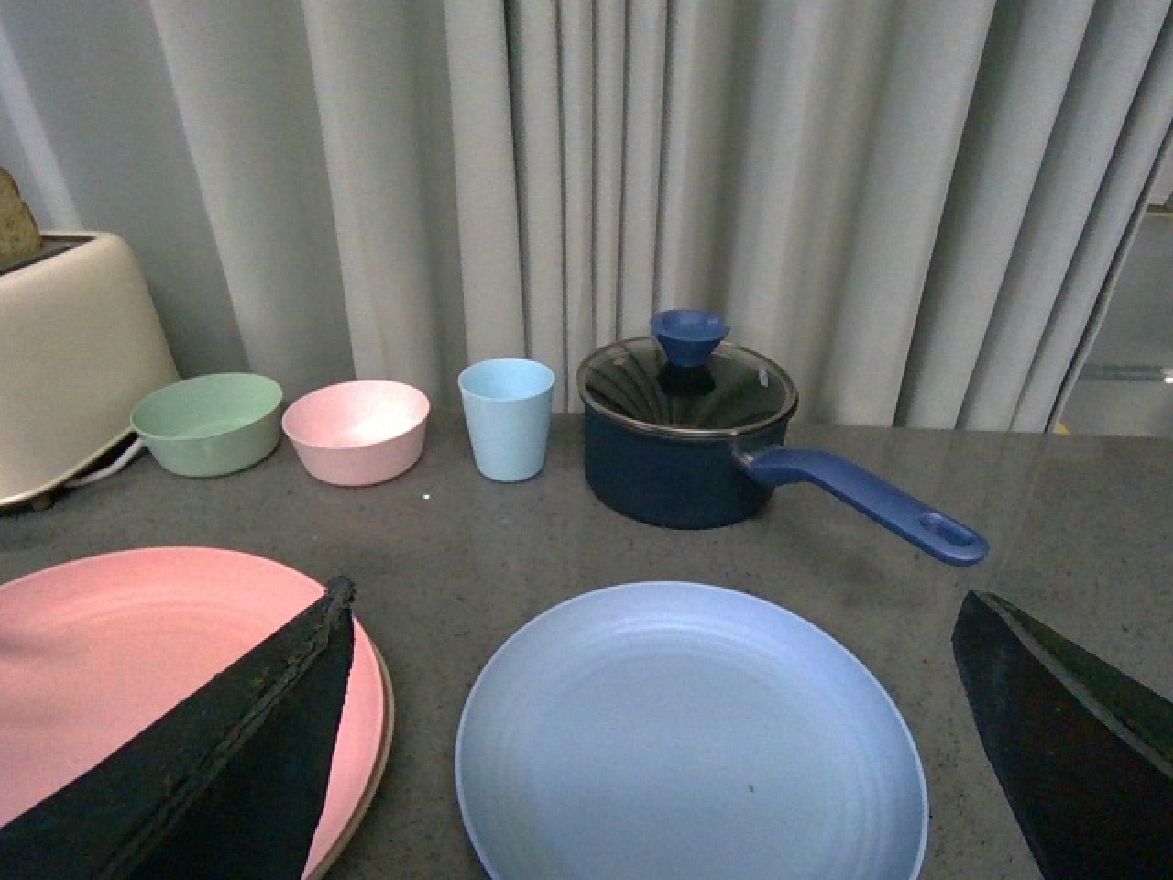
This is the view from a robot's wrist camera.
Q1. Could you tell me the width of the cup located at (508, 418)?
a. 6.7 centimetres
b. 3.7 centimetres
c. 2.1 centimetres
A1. a

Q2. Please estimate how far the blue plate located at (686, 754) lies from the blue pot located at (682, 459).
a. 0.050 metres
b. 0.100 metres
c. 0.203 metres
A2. c

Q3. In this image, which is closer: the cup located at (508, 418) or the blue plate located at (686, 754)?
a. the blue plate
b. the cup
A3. a

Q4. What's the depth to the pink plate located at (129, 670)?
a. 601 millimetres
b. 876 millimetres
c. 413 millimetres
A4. c

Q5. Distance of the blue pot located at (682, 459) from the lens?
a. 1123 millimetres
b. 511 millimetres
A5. b

